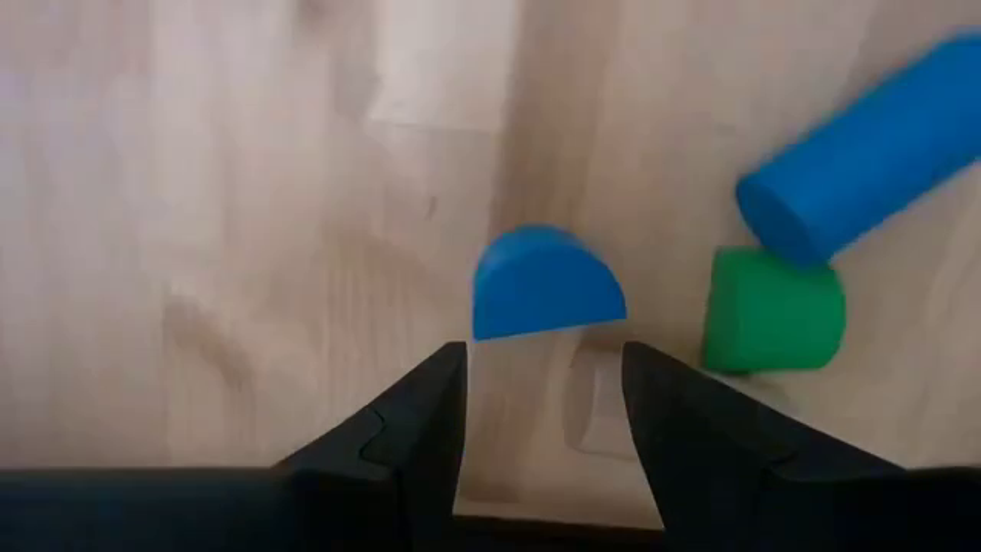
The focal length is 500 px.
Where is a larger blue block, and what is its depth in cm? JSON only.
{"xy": [900, 140], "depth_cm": 11.6}
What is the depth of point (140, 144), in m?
0.133
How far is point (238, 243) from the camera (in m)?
0.142
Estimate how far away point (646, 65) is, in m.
0.133
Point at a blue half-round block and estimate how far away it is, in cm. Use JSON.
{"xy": [546, 289], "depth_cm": 12.1}
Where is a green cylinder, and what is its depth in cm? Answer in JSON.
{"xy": [774, 316], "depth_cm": 13.6}
